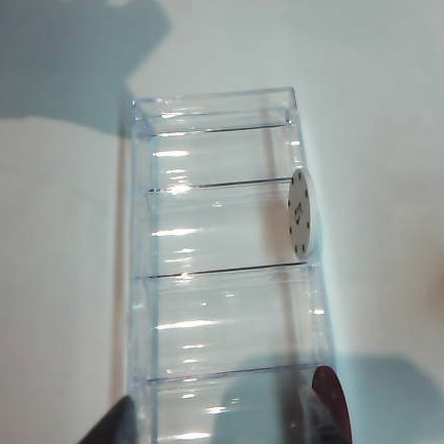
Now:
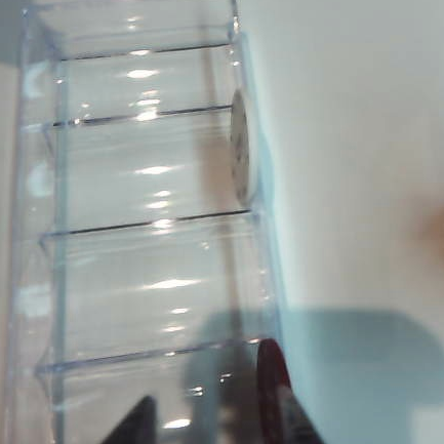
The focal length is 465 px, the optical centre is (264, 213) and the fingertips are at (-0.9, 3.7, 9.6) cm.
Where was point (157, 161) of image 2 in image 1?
[228, 219]
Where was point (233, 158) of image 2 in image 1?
[291, 220]
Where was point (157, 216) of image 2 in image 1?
[229, 265]
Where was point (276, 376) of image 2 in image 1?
[333, 394]
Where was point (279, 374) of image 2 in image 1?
[335, 392]
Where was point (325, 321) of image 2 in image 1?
[362, 363]
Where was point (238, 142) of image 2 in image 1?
[297, 208]
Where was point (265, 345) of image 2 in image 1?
[321, 369]
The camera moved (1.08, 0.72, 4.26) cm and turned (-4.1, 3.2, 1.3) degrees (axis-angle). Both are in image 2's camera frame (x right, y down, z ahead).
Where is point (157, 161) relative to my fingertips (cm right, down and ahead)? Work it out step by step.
In image 1: (228, 219)
Lens distortion: small
Corrected for the turn = (228, 219) rotated by (4.1, -3.2, -1.3) degrees = (201, 187)
Disparity in x = 201 − 157 = 44 px
Pixels from centre = 201 − 264 = -63 px
Depth = (focal length × move right − pixels from centre × move ahead) / disparity = (465 × 1.08 − (-63) × 4.26) / 44 = (502.2 − (-268.38)) / 44 = 770.58 / 44 = 17.5 cm
Right of the camera = (x − centre x) × depth / focal length = (157 − 264) × 17.5 / 465 = -4.0 cm
Down from the camera = (y − centre y) × depth / focal length = (161 − 213) × 17.5 / 465 = -2.0 cm
Offset = (right, down, depth) − fingertips = (-4.0, -2.0, 17.5) − (-0.9, 3.7, 9.6) = (-3.1, -5.7, 7.9) cm
Would the fingertips close on that exact spot? no
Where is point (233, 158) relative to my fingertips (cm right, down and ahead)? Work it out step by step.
In image 1: (291, 220)
Lens distortion: small
Corrected for the turn = (291, 220) rotated by (4.1, -3.2, -1.3) degrees = (265, 186)
Disparity in x = 265 − 233 = 32 px
Pixels from centre = 265 − 264 = 1 px
Depth = (focal length × move right − pixels from centre × move ahead) / disparity = (465 × 1.08 − 1 × 4.26) / 32 = (502.2 − 4.26) / 32 = 497.94 / 32 = 15.6 cm
Right of the camera = (x − centre x) × depth / focal length = (233 − 264) × 15.6 / 465 = -1.0 cm
Down from the camera = (y − centre y) × depth / focal length = (158 − 213) × 15.6 / 465 = -1.8 cm
Offset = (right, down, depth) − fingertips = (-1.0, -1.8, 15.6) − (-0.9, 3.7, 9.6) = (-0.1, -5.5, 6.0) cm
Would the fingertips close on that exact spot? no
